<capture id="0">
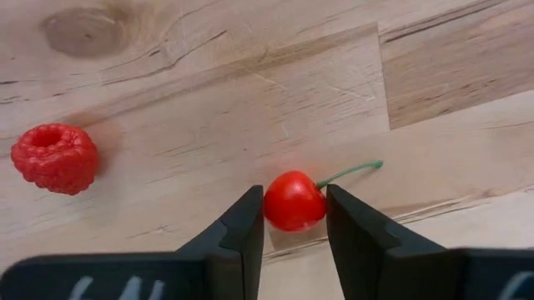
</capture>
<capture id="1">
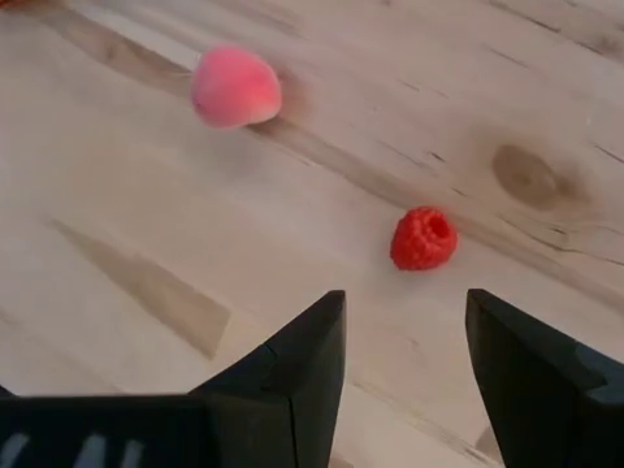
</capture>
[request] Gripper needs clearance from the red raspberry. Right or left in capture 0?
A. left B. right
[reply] B
